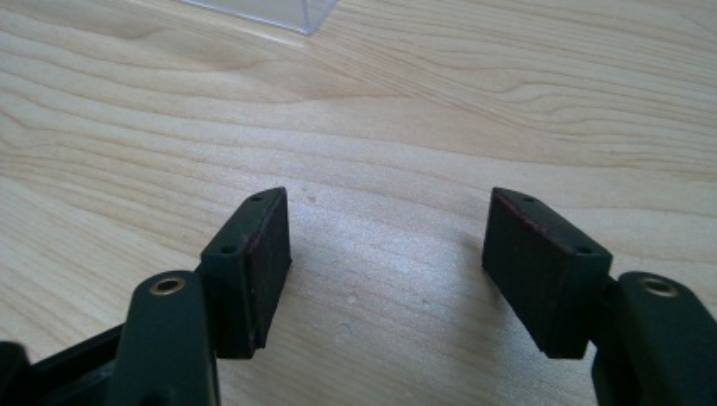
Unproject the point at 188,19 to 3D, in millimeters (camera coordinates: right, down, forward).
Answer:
(-73, -81, 160)

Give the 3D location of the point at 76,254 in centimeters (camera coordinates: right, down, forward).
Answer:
(-8.2, 1.5, 10.7)

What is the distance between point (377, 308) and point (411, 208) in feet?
0.108

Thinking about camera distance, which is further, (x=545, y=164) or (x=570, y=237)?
(x=545, y=164)

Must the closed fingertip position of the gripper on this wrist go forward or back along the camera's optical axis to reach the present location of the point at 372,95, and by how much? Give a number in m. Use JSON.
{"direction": "forward", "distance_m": 0.028}

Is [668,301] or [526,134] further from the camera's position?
[526,134]

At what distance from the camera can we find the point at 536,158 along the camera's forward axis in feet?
0.406

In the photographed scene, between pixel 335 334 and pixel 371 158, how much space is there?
0.058 meters

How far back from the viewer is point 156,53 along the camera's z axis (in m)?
0.150

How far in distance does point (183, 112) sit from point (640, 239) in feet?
0.518

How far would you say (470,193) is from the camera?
0.117 m

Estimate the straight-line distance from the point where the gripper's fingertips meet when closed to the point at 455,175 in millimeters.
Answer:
30

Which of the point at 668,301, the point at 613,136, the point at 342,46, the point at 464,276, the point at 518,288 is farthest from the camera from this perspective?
the point at 342,46

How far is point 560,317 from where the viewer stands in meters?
0.066

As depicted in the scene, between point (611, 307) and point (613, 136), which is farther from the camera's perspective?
point (613, 136)

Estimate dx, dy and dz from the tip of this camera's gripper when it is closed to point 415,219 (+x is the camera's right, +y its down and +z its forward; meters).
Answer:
(0.010, 0.001, 0.002)

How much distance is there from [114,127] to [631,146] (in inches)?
7.24

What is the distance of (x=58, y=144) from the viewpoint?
4.99 inches

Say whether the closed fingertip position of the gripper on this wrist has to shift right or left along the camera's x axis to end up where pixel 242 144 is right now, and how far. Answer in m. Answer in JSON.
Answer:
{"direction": "left", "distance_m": 0.048}

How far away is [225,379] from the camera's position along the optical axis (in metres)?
0.091

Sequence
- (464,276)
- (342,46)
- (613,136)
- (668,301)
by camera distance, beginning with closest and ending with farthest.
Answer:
(668,301) < (464,276) < (613,136) < (342,46)

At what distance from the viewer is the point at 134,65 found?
14.6 cm

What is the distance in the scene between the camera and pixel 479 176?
120mm

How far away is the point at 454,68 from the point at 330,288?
0.100m

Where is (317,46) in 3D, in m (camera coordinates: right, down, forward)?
(-0.015, -0.065, 0.151)

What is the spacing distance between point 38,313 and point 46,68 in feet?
0.339

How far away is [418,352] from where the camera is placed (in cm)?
9.4
